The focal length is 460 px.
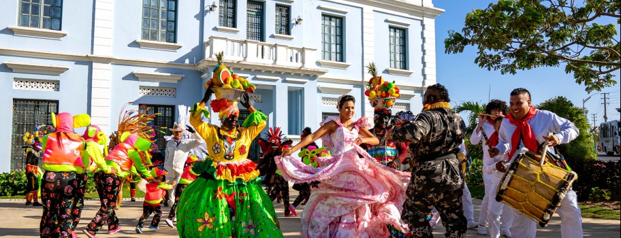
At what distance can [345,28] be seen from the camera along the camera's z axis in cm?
2028

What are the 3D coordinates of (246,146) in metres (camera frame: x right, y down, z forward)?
(-0.79, 0.34, 5.66)

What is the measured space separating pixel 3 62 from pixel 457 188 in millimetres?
14918

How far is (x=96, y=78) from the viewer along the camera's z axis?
1549 cm

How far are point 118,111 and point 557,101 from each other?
15.1 m

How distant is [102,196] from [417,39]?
18.1 m

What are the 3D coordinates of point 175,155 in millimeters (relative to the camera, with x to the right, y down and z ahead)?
(-2789, 752, 9469)

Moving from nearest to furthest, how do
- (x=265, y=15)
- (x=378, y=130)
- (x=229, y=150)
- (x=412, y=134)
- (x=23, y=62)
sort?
(x=412, y=134), (x=229, y=150), (x=378, y=130), (x=23, y=62), (x=265, y=15)

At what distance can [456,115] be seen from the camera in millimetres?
4664

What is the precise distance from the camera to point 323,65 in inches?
768

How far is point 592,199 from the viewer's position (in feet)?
35.5

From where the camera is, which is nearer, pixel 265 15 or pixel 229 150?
pixel 229 150

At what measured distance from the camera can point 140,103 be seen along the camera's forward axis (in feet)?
53.0

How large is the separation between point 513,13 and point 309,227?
7251mm

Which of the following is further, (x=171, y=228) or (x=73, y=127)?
(x=171, y=228)

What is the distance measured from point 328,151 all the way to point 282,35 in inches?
495

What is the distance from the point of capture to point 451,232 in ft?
14.7

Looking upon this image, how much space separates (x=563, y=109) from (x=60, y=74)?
16.7 meters

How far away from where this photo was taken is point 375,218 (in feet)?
18.4

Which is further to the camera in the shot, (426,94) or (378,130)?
(378,130)

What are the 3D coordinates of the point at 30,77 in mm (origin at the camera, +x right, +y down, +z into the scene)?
(-8932, -1338, 14664)

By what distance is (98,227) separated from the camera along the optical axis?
21.8ft

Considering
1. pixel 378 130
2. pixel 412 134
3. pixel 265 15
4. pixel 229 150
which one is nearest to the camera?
pixel 412 134
